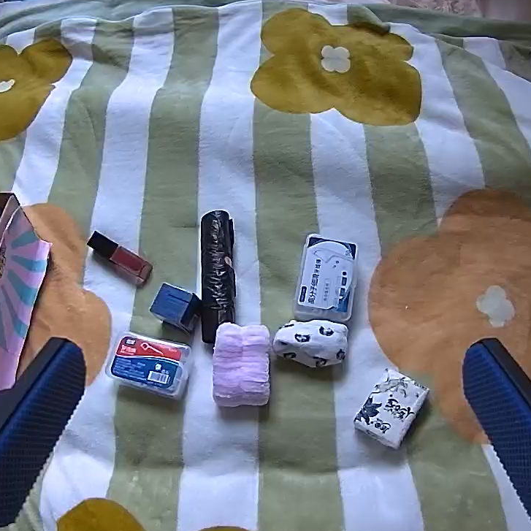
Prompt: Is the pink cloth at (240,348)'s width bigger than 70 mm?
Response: No.

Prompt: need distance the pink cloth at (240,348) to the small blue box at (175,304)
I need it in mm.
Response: 77

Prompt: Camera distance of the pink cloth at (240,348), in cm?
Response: 37.3

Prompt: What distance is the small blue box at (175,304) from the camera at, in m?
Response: 0.405

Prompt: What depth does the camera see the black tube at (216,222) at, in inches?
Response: 18.2

